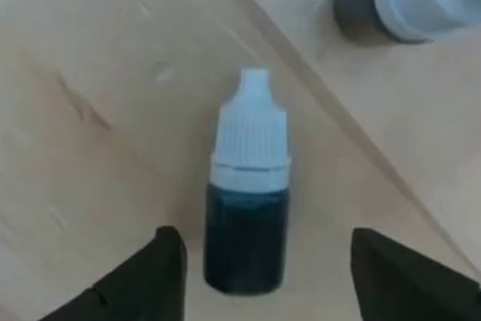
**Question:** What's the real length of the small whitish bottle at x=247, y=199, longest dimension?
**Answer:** Roughly 5.0 centimeters

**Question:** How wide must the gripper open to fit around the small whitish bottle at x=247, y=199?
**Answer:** Roughly 1.6 centimeters

